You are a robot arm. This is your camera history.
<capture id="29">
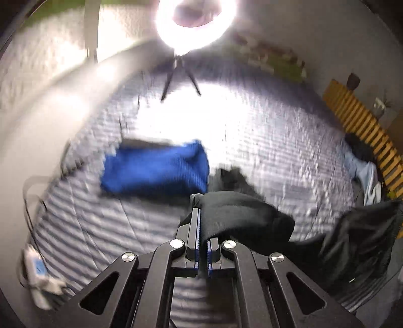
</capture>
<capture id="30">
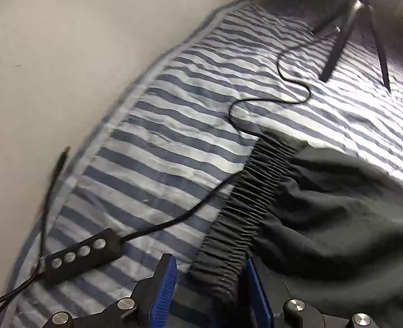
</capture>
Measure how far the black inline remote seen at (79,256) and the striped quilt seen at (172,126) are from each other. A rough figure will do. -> Around 15 centimetres.
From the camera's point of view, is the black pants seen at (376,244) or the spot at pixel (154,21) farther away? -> I'd go with the spot at pixel (154,21).
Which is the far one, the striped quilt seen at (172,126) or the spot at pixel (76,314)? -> It would be the striped quilt seen at (172,126).
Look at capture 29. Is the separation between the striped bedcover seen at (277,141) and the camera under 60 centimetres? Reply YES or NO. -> YES
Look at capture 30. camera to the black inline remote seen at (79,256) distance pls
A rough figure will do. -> The black inline remote seen at (79,256) sits about 15 centimetres away.
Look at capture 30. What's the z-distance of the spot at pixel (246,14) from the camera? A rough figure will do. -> Estimated at 39 centimetres.
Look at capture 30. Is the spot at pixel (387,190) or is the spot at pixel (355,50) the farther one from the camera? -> The spot at pixel (355,50) is further.
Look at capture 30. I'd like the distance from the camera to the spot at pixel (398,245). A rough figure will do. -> That's 11 centimetres.
